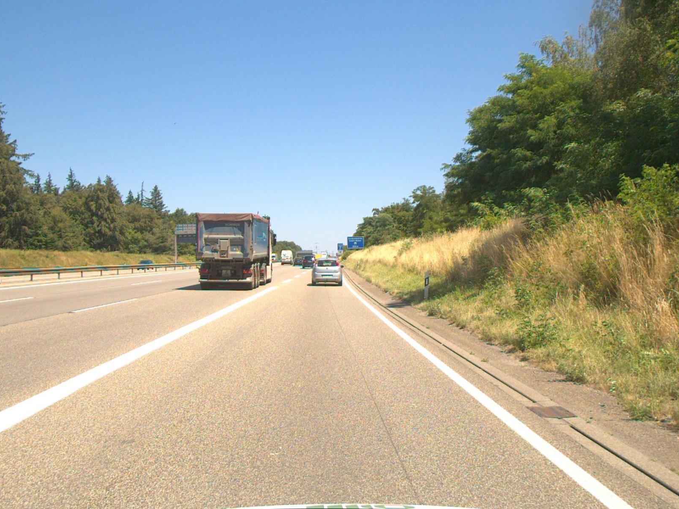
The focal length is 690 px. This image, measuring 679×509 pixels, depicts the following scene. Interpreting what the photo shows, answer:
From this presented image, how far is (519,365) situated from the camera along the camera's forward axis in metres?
9.93

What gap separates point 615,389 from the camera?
7.74m

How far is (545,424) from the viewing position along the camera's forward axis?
257 inches

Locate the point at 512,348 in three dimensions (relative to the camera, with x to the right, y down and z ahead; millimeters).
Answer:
(2839, 1459, 11297)

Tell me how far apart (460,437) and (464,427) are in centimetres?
27

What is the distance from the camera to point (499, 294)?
1692cm

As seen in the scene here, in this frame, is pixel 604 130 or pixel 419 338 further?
pixel 604 130

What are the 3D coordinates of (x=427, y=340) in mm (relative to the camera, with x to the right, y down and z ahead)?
(1626, 1527, 12741)

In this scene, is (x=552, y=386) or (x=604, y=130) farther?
(x=604, y=130)

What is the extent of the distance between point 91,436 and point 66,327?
9.21 meters

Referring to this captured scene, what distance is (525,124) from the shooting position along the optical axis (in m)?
37.7

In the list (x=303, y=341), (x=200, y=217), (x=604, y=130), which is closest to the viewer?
(x=303, y=341)

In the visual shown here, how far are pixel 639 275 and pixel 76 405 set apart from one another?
346 inches

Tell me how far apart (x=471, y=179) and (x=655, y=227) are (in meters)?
30.4

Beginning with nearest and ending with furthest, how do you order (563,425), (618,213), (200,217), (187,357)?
1. (563,425)
2. (187,357)
3. (618,213)
4. (200,217)

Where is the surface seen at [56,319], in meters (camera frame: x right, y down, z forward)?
(-6.63, 1.46, 15.91)

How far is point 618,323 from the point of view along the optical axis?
10.5m

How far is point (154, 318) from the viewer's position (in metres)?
16.5

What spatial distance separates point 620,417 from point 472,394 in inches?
61.2

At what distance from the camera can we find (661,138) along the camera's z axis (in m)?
17.2

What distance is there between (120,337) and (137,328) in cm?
174

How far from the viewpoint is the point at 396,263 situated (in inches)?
1848

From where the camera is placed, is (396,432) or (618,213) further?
(618,213)
